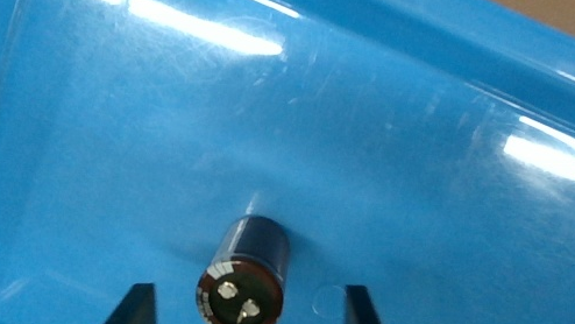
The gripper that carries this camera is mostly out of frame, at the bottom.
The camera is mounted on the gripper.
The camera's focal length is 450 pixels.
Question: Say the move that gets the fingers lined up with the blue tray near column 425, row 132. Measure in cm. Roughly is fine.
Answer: right 7 and up 7

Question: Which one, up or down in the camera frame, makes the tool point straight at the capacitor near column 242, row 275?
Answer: up

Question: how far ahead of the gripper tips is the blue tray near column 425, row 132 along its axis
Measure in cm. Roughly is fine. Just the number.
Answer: 3

